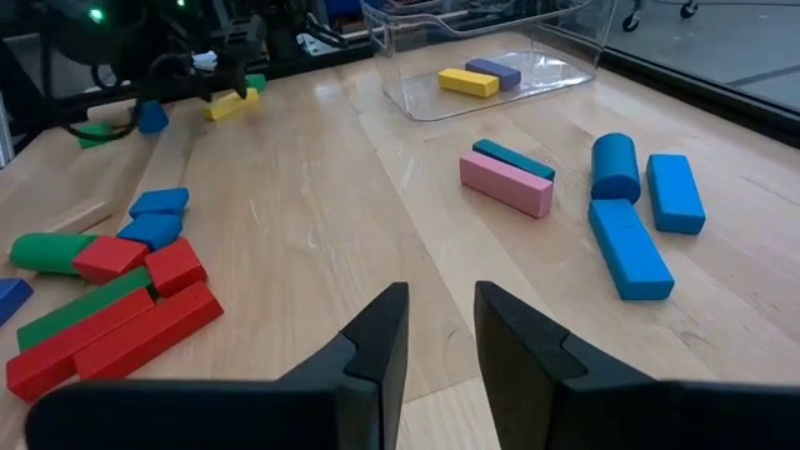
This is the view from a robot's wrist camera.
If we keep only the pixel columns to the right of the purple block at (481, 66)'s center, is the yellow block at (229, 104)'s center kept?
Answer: No.
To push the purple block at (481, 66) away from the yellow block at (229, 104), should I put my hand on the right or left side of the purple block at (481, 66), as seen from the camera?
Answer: Left.
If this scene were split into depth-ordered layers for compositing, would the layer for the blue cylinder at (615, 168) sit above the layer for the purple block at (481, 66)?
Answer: Yes.
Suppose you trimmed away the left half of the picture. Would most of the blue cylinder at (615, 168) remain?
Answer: Yes.
